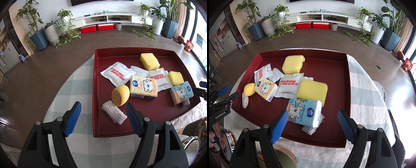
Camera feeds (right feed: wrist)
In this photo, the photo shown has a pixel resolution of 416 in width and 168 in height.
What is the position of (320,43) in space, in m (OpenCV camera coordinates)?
(0.127, -0.704, 1.057)

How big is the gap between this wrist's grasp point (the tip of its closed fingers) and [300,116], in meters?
0.032

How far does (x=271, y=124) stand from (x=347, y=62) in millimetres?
223

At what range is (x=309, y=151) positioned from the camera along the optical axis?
14.4cm

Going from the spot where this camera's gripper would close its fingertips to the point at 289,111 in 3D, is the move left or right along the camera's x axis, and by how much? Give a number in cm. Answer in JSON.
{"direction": "left", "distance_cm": 5.1}

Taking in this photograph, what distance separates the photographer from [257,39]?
1.427m

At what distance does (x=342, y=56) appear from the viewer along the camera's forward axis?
22.8 cm

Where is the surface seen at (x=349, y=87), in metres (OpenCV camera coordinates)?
(0.084, -0.005, 0.168)

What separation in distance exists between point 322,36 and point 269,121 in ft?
4.713

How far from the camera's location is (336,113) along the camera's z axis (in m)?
0.179

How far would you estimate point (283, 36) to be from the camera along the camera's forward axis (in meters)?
1.301

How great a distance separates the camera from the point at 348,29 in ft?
4.353

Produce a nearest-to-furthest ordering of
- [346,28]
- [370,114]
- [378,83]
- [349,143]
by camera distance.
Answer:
[349,143] → [370,114] → [378,83] → [346,28]

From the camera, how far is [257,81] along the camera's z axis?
231 millimetres

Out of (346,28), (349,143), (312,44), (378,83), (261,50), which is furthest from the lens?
(346,28)

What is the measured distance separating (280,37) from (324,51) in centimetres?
160.7

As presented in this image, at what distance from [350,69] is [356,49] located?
1074 millimetres

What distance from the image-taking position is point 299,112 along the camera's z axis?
149mm

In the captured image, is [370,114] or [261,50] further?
[261,50]

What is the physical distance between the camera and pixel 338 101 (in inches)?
7.55

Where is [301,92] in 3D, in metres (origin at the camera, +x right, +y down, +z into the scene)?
(-0.026, 0.006, 0.180)

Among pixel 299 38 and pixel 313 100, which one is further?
pixel 299 38

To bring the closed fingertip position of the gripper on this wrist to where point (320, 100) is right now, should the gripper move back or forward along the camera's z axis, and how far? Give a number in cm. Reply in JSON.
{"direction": "forward", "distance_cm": 4.2}

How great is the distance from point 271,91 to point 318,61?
17.8 centimetres

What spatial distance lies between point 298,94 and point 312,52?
0.491 ft

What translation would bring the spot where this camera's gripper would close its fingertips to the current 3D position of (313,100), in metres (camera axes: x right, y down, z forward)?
(0.000, -0.016, 0.022)

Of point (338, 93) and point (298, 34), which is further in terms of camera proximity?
point (298, 34)
